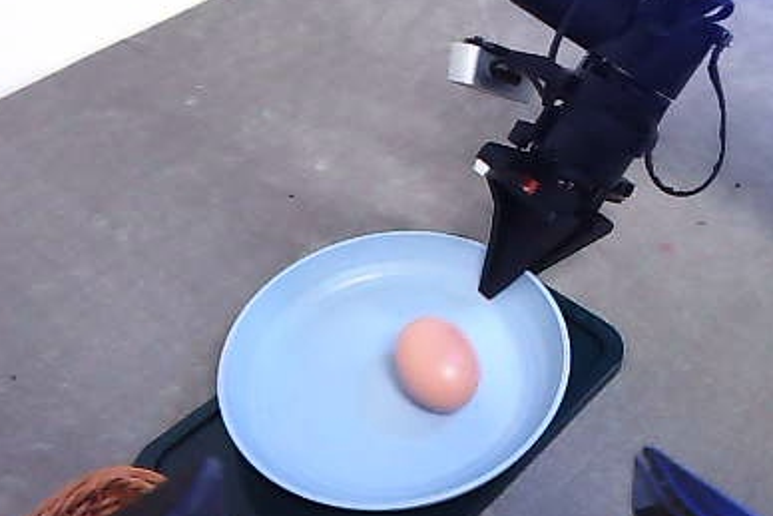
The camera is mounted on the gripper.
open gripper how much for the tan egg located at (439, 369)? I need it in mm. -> 49 millimeters
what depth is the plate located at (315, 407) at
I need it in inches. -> 21.1 inches
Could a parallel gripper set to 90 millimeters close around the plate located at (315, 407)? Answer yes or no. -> No
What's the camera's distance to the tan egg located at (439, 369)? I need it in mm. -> 527 millimeters
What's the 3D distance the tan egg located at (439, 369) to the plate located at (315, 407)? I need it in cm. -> 7.7 centimeters
